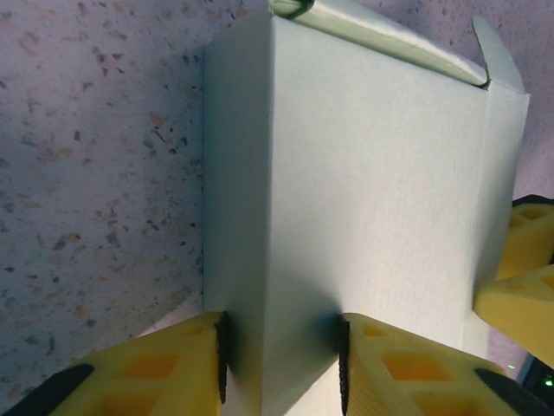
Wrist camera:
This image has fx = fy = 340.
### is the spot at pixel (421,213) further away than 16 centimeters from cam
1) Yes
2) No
2) No

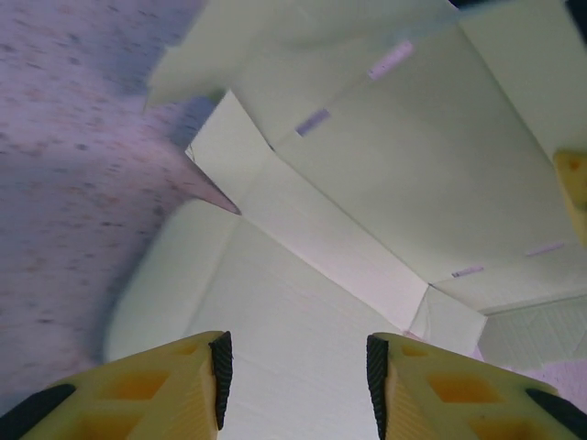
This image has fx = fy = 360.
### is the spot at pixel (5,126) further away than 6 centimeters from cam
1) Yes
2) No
1) Yes

